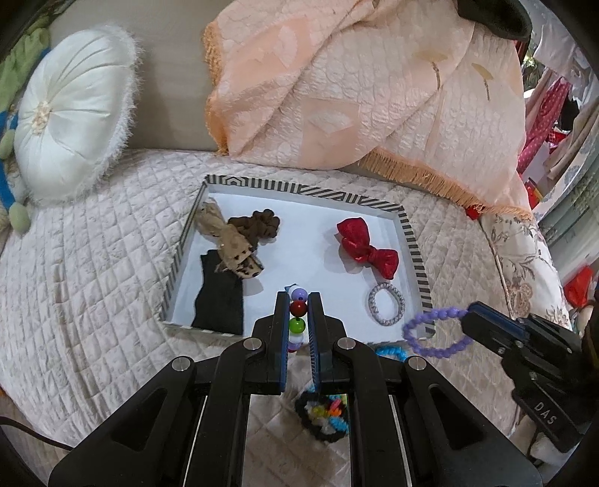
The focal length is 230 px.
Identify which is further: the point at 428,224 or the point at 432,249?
the point at 428,224

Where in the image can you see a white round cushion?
[71,112]

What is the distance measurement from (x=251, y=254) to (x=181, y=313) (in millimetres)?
109

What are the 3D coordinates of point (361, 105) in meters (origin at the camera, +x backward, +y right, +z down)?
(-0.325, 0.108, -0.234)

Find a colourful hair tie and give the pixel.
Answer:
(326, 414)

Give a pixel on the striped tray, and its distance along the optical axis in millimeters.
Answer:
(412, 240), 330 millimeters

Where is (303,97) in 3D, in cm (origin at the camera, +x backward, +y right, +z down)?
(-33.6, 1.2, -25.3)

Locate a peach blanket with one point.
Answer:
[356,86]

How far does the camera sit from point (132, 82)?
0.25 metres

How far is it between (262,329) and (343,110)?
1.214 feet

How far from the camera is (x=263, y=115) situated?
1.122 feet

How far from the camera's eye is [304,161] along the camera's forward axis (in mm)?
405

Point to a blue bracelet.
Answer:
(391, 352)

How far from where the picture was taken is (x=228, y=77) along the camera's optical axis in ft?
0.93

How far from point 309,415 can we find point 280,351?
180 mm

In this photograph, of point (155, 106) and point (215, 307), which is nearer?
point (215, 307)

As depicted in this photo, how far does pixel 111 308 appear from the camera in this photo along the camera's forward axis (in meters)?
0.22

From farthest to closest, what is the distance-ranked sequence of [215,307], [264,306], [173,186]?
[173,186], [264,306], [215,307]

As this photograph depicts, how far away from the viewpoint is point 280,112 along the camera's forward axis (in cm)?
35.8

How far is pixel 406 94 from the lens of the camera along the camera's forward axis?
297 mm

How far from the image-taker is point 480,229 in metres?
0.48

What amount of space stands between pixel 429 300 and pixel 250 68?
16.88 inches

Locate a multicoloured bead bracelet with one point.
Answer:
(298, 309)
